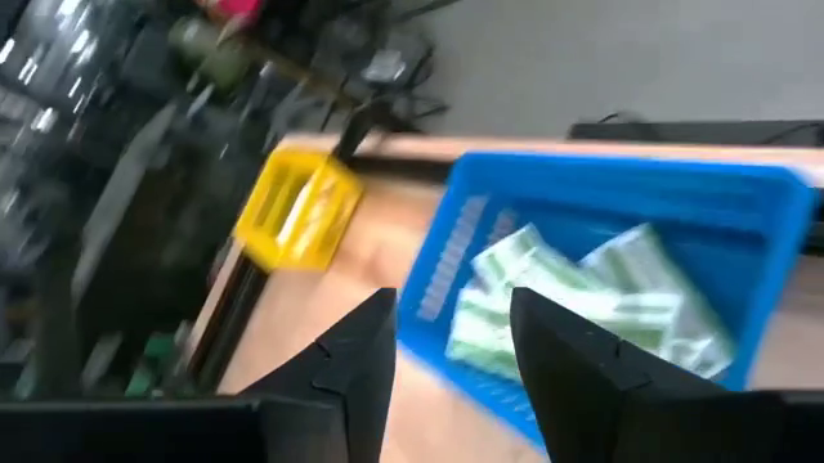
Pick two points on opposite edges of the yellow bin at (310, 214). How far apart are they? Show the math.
Real span ≈ 12.1 cm
Edge pixels: (270, 271), (326, 152)
Apparent span = √((326 - 270)² + (271 - 152)²) = 132 px
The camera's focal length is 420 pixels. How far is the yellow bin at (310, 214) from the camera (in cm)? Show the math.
Depth = focal length × real span / apparent span = 420 × 12.1 / 132 = 38.5 cm
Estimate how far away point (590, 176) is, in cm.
18.3
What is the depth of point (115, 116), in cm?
266.3
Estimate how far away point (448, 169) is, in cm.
31.3
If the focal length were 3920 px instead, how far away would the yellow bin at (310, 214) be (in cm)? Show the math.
Depth = focal length × real span / apparent span = 3920 × 12.1 / 132 = 359.3 cm
